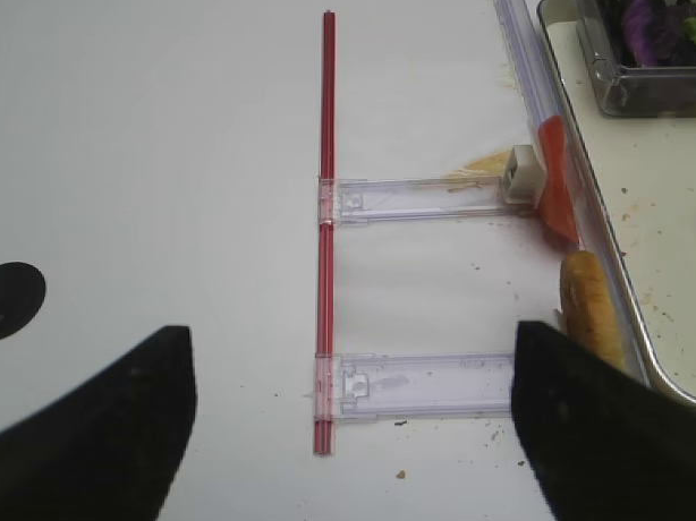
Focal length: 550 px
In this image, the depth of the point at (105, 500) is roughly 3.3 inches.
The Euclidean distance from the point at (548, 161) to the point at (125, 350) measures 11.7 inches.
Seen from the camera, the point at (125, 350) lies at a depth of 14.2 inches.
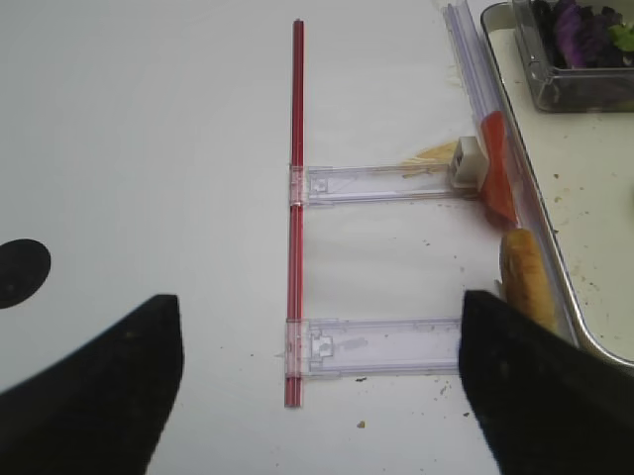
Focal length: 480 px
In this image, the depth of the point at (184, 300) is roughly 14.2 inches.
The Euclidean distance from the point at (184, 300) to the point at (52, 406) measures 11.7 inches.
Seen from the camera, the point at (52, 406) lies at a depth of 2.8 inches.
